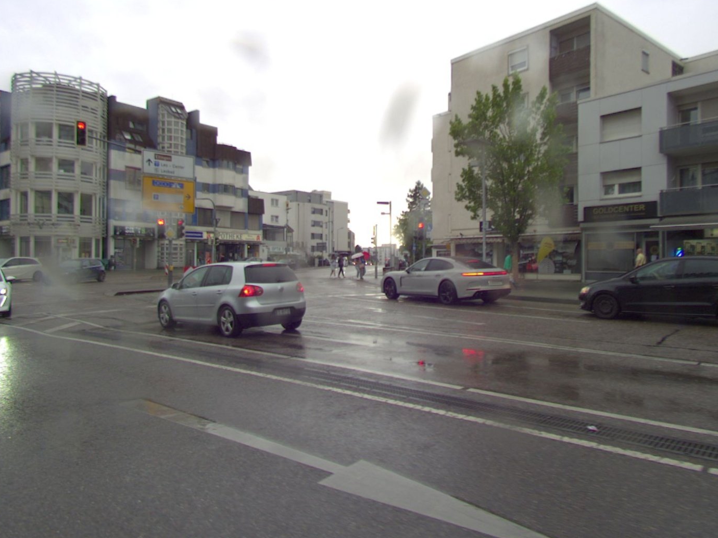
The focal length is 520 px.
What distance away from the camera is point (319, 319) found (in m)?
11.8

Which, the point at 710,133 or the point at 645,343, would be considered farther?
the point at 710,133

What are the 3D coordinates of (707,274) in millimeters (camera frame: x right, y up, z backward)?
(6891, -105, -10371)

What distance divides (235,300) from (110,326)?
3.55 m

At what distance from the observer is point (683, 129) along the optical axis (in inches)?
887

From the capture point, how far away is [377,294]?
1733 centimetres

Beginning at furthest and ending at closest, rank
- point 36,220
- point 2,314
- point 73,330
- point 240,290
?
point 36,220
point 2,314
point 73,330
point 240,290

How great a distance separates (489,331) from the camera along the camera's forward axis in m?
9.37

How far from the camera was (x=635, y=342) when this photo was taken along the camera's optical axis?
314 inches

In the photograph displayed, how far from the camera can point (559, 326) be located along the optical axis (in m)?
9.81

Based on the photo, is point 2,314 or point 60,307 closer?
point 2,314

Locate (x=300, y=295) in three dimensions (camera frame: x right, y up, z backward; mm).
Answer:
(-1191, -521, -10518)

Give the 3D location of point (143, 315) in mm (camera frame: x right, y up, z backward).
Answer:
(-5571, -1164, -13396)

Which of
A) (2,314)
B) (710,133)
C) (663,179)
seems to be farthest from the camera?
(663,179)

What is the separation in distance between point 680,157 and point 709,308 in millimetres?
16552

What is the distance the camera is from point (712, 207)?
2199 centimetres

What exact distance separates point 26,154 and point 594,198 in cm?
4698

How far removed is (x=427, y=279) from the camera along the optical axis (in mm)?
16378

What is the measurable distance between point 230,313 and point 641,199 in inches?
841

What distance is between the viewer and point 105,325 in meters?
11.7

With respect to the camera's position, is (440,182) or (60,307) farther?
(440,182)

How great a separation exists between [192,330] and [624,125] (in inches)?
909

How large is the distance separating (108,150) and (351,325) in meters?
49.8
